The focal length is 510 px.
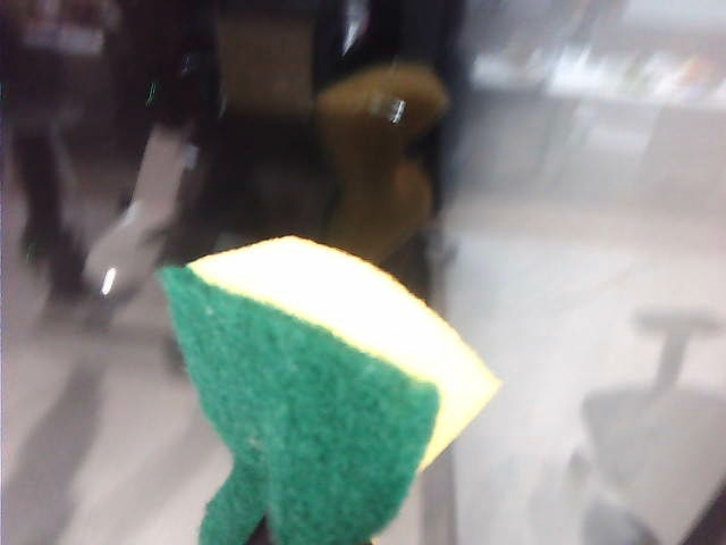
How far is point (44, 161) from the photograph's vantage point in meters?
0.87

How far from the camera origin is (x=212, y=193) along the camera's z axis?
130.1cm

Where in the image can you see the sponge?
(318, 396)

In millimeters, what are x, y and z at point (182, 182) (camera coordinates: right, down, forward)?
(-487, -230, 1346)

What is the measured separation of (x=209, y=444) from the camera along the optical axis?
76.9 cm

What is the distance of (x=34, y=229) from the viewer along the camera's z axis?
0.90 metres

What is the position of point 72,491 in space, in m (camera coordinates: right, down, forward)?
(-0.394, 0.291, 0.684)

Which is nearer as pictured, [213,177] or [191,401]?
[191,401]

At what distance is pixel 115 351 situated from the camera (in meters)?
0.91

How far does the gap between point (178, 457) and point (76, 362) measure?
0.918 ft

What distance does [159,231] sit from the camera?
121.1 cm

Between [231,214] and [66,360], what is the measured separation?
492 mm

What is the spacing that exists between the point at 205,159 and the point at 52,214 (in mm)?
562

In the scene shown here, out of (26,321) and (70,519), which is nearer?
(70,519)

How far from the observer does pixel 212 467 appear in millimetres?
737

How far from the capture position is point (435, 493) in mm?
724

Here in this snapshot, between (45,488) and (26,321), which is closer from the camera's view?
(45,488)

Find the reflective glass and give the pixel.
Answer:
[567,227]

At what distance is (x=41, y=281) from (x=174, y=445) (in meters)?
0.52
